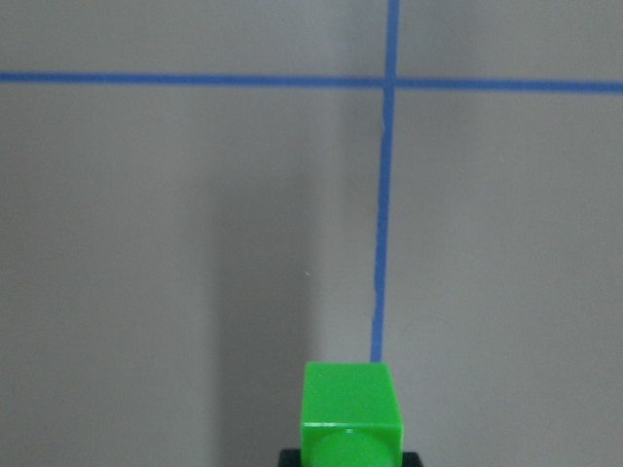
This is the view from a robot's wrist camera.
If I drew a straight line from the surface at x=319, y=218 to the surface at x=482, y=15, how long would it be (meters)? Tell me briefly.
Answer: Estimated: 0.226 m.
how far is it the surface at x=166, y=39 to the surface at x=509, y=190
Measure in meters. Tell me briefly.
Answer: The distance is about 0.340 m.
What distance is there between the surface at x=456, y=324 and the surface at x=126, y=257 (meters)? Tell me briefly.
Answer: Somewhere around 0.309 m.
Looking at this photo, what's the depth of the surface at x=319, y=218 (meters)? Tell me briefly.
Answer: The depth is 0.406 m.
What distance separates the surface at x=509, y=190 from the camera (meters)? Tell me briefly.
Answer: Close to 0.388 m.
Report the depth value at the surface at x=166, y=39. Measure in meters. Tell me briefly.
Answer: It's roughly 0.422 m from the lens.
